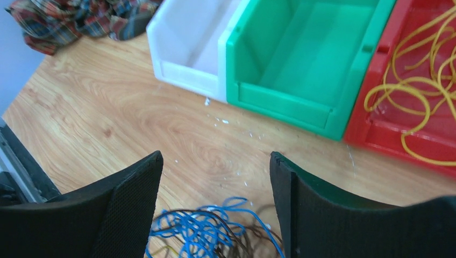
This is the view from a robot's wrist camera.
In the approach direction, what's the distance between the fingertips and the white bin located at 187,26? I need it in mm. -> Looks like 230 mm.
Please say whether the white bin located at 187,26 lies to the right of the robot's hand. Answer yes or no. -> No.
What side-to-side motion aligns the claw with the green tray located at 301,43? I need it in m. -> Maybe 0.10 m right.
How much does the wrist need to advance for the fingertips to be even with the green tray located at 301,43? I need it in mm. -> About 175 mm.
